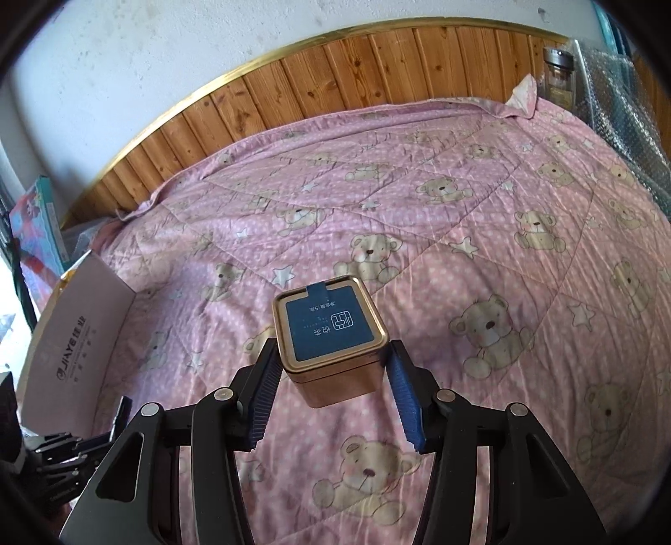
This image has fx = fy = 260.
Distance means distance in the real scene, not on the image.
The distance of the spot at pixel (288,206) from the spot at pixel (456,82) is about 44 cm.
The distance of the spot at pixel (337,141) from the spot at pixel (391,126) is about 11 cm.
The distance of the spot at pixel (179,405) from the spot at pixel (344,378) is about 19 cm.
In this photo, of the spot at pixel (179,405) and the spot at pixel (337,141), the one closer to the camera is the spot at pixel (179,405).
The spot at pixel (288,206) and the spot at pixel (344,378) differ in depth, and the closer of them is the spot at pixel (344,378).
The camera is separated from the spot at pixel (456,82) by 38 cm.
